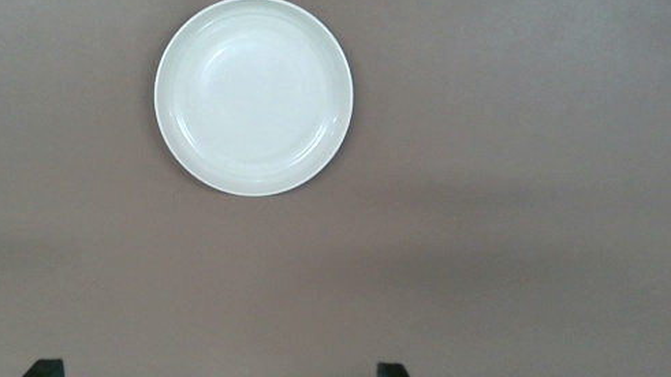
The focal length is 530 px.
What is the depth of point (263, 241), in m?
0.59
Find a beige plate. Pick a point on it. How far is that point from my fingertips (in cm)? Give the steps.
Where the fingertips would meet: pixel (225, 374), depth ≈ 16.4 cm
Beige plate: pixel (253, 96), depth ≈ 54.6 cm
Ahead = object depth - fingertip depth = 54.6 - 16.4 = 38.2 cm
Right of the fingertips ≈ 0.4 cm
Down from the fingertips ≈ -14.8 cm
Distance = sqrt(ahead^2 + right^2 + down^2) = sqrt(38.2^2 + 0.4^2 + (-14.8)^2) = 41.0 cm
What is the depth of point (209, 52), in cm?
53.3
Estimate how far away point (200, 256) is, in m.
0.59
